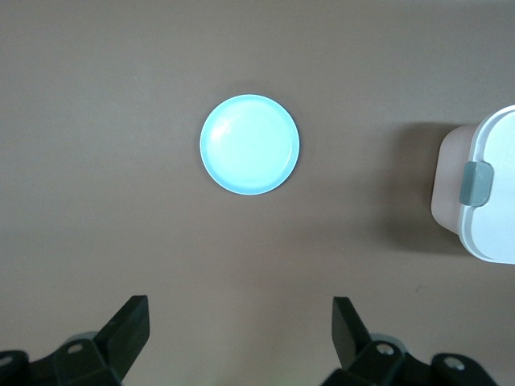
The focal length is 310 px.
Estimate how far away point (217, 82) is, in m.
0.582
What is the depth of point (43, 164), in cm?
60.6
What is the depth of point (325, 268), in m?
0.637
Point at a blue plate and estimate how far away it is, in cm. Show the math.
Location: (249, 137)
Edges: (249, 95), (249, 194)
Size in the image = 194 - 95 = 99 px
True size ≈ 18.4 cm
Distance from the camera = focal length · true size / size in the image = 310 · 18.4 / 99 = 57.6 cm
